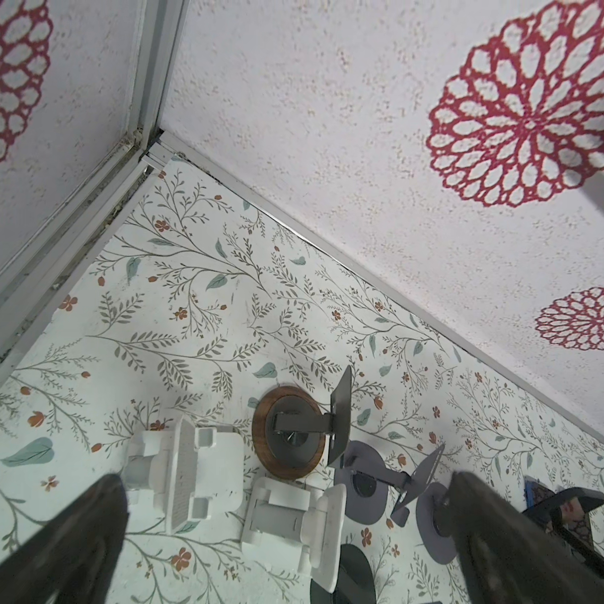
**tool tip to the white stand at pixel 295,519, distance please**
8.8 inches.

